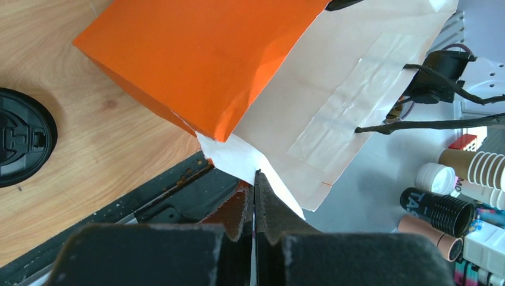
The cup at 444,211 has a width of 7.3cm.
The estimated depth of the cup at 444,211 from the camera is 59.9cm.
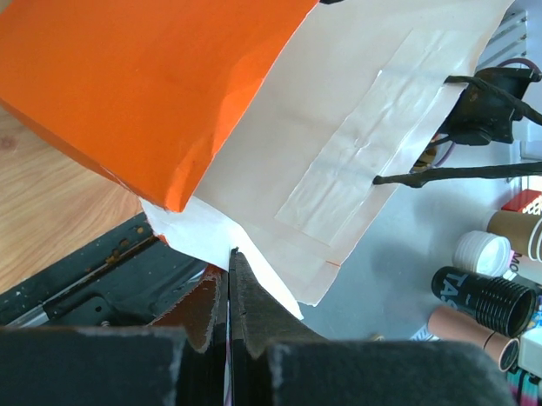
The estimated depth of the cup at 496,300 from the camera is 60.7cm.
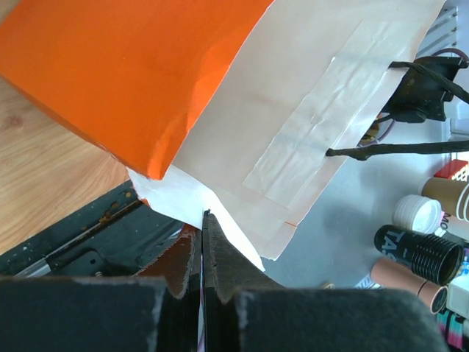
The estimated depth of the cup at 430,254 from the camera is 60.4cm.
